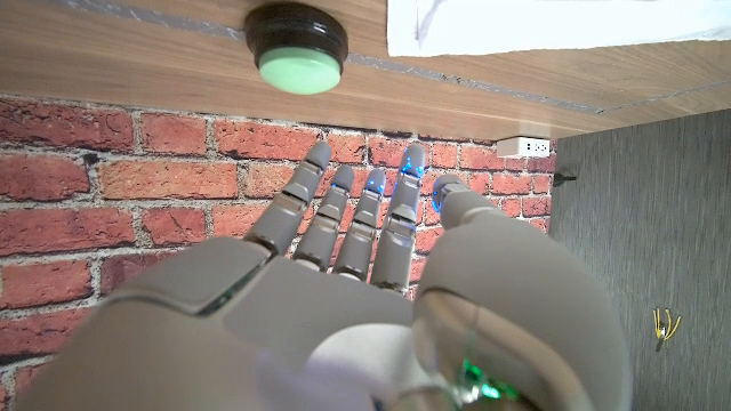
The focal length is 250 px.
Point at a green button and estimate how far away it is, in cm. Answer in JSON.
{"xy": [298, 69], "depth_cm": 21.3}
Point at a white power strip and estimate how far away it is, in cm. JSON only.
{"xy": [519, 146], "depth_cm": 68.1}
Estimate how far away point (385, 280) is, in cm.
11.1
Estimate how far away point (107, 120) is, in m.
0.380
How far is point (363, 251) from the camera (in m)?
0.124
